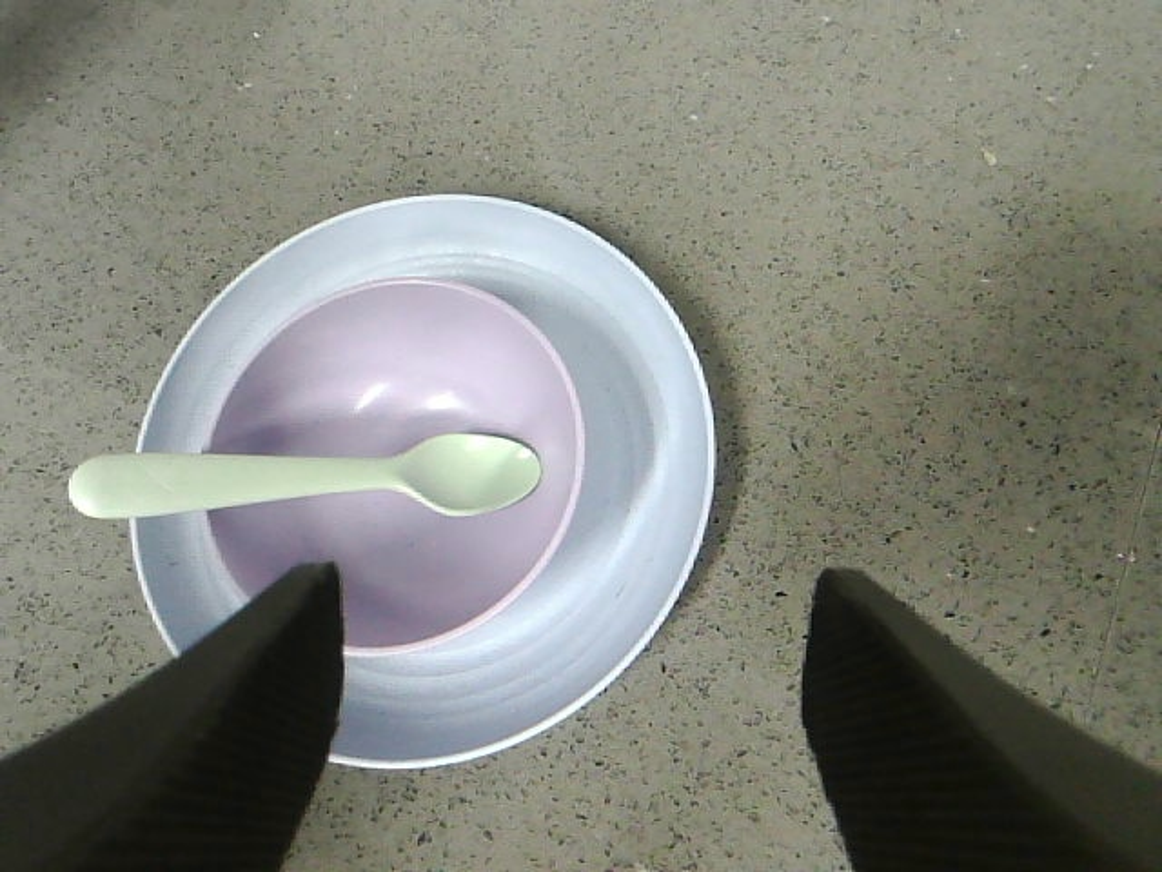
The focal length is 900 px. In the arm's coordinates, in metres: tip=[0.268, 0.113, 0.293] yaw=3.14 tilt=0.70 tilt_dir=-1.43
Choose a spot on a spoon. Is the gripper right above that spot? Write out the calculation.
Spoon: pixel (462, 473)
Spot straight below the gripper: (637, 677)
Error right in the image ≈ -0.064 m
Error up in the image ≈ 0.073 m
Image right, in the arm's axes = (cos(yaw), sin(yaw)) = (cos(3.14), sin(3.14)) = (-1.000, 0.002)
Image up, in the arm's axes = (-sin(yaw), cos(yaw)) = (-0.002, -1.000)
Move = error right × image right + error up × image up = -0.064 × (-1.000, 0.002) + 0.073 × (-0.002, -1.000) = (0.064, -0.073) m
Target = tip + move = (0.268, 0.113) + (0.064, -0.073) = (0.332, 0.040) m
Distance to move = √(0.064² + (-0.073)²) = 0.097 m
Lined up (within 0.02 m)? 0.097 ≥ 0.02, so no
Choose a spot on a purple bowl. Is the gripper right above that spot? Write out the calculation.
Purple bowl: pixel (402, 362)
Spot straight below the gripper: (637, 677)
Error right in the image ≈ -0.091 m
Error up in the image ≈ 0.118 m
Image right, in the arm's axes = (cos(yaw), sin(yaw)) = (cos(3.14), sin(3.14)) = (-1.000, 0.002)
Image up, in the arm's axes = (-sin(yaw), cos(yaw)) = (-0.002, -1.000)
Move = error right × image right + error up × image up = -0.091 × (-1.000, 0.002) + 0.118 × (-0.002, -1.000) = (0.091, -0.118) m
Target = tip + move = (0.268, 0.113) + (0.091, -0.118) = (0.359, -0.005) m
Distance to move = √(0.091² + (-0.118)²) = 0.149 m
Lined up (within 0.02 m)? 0.149 ≥ 0.02, so no
